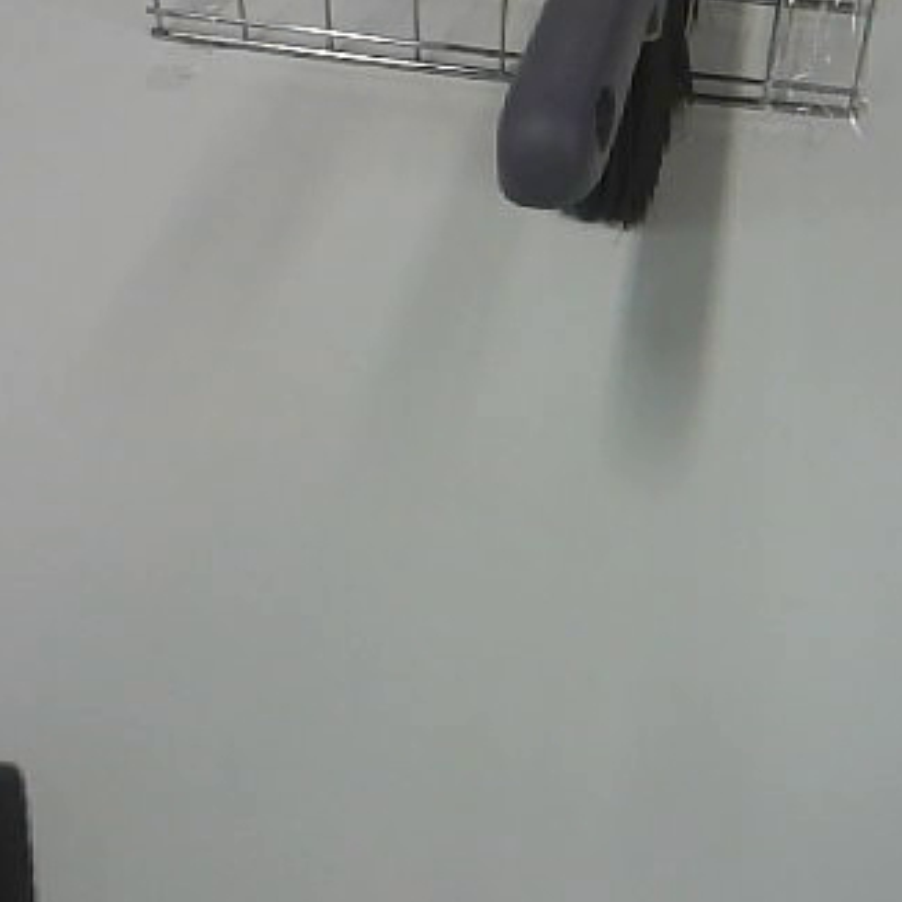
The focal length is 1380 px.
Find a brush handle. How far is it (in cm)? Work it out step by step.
Position in the image: (569, 95)
Opposite edges: (537, 21), (635, 58)
Size in pixels = √((635 − 537)² + (58 − 21)²) = 105 px
Actual size ≈ 2.8 cm
Depth = focal length × actual size ÷ size in pixels = 1380 × 2.8 ÷ 105 = 36.8 cm
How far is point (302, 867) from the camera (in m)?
0.352
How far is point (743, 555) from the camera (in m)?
0.420
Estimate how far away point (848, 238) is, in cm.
51.9
